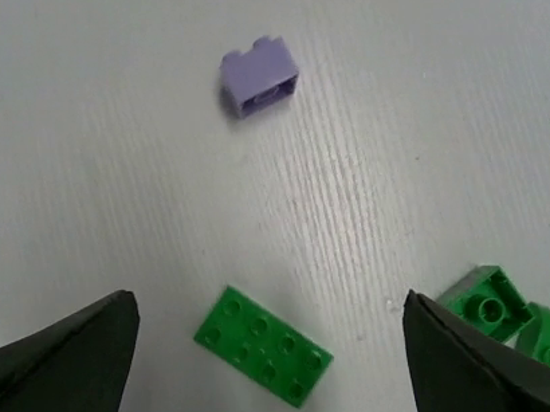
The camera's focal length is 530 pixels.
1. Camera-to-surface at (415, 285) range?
26.8 cm
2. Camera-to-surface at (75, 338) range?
10.8 cm
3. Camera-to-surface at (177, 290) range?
26.3 cm
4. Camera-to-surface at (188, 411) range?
25.7 cm
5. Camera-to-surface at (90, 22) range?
27.3 cm
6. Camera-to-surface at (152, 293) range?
26.2 cm
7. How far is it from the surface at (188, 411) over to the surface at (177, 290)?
6.1 cm
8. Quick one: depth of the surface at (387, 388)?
26.3 cm
